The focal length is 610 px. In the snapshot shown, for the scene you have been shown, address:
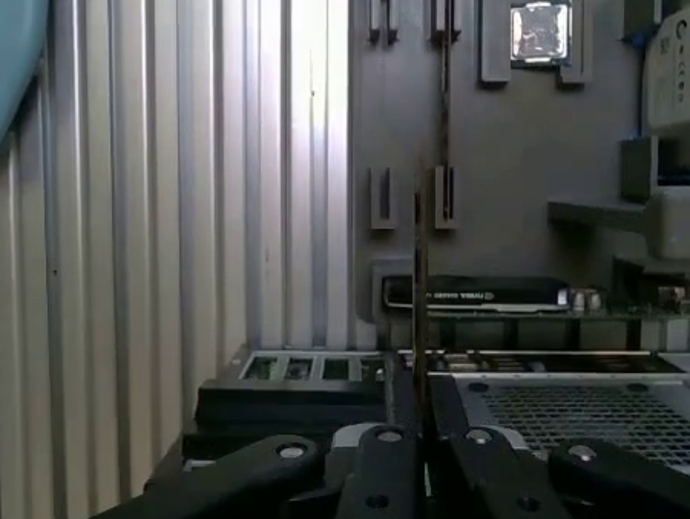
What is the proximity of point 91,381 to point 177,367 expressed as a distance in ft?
0.174

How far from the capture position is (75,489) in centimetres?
38.7

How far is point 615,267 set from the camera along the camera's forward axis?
14.15 inches

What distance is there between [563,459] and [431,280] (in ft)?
0.680

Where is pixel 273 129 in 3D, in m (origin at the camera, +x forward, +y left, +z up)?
(0.361, 0.042, 0.078)

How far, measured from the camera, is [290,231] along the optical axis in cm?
36.8

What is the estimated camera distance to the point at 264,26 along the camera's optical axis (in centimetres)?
35.4

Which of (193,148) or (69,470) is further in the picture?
(69,470)

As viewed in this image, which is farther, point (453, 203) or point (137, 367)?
point (137, 367)

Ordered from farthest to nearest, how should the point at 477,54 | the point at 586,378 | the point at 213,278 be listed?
1. the point at 213,278
2. the point at 477,54
3. the point at 586,378

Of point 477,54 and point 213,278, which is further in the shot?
point 213,278

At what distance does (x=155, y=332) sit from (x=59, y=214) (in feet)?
0.298

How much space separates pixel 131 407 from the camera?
1.251 ft

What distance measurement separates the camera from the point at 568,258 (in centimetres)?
36.1

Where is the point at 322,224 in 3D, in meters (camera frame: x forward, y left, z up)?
(0.367, 0.013, 0.021)

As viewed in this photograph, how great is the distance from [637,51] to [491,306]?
0.615 feet

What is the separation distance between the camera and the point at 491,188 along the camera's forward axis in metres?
0.356

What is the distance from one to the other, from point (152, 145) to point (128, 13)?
0.078m

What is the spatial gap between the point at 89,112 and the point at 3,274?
0.110 m

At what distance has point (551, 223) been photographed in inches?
14.10

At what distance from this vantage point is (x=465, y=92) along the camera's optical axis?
1.146 ft

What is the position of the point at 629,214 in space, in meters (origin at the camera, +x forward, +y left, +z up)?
(0.253, -0.122, 0.019)

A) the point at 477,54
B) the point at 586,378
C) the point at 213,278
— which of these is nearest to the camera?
the point at 586,378
